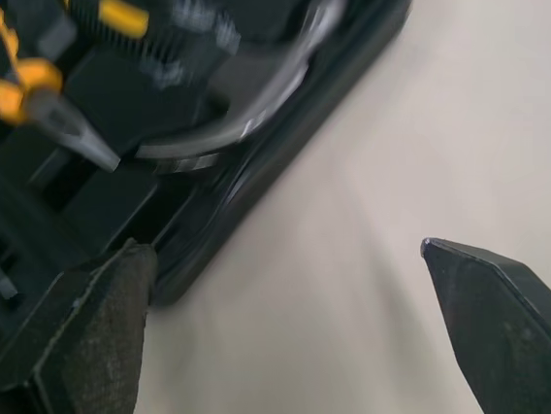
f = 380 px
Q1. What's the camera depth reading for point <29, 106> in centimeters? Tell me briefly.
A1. Point <29, 106> is at a depth of 19 centimetres.

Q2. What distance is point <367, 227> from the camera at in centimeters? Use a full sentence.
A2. The distance between the camera and point <367, 227> comes out to 16 centimetres.

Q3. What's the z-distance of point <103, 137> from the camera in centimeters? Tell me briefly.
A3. Point <103, 137> has a depth from the camera of 18 centimetres.

